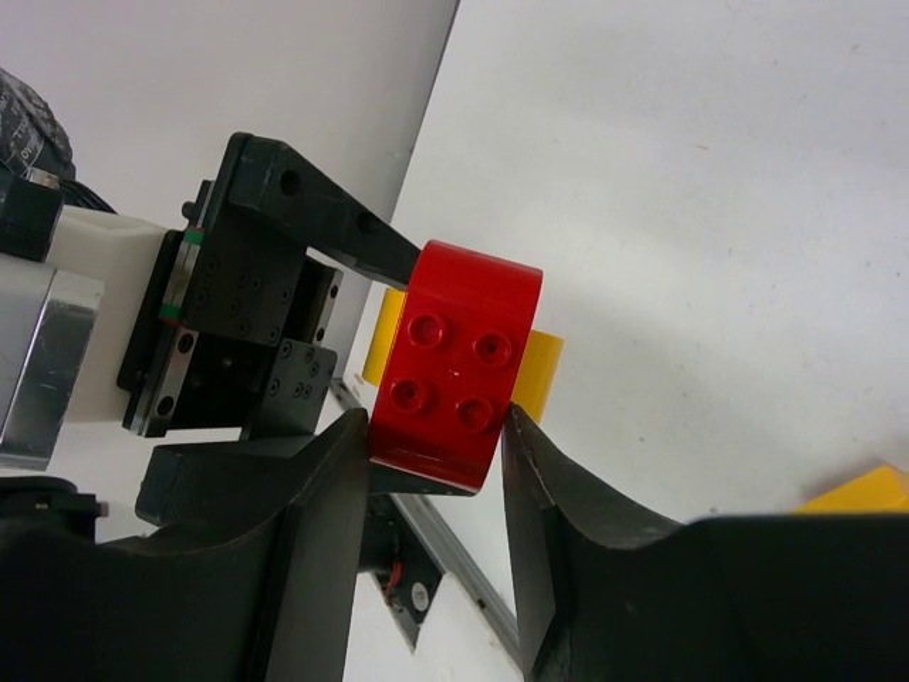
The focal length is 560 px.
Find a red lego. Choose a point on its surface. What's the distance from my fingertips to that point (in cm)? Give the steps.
Where the fingertips would meet: pixel (437, 417), depth ≈ 14.9 cm
Red lego: pixel (469, 311), depth ≈ 13.5 cm
Forward = object depth - fingertip depth = 13.5 - 14.9 = -1.4 cm
Right of the fingertips ≈ 0.8 cm
Down from the fingertips ≈ -2.7 cm
Distance = √(forward² + right² + down²) = √((-1.4)² + 0.8² + (-2.7)²) = 3.1 cm
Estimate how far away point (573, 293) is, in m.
0.483
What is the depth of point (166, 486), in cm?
15.7
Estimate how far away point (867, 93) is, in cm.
31.7
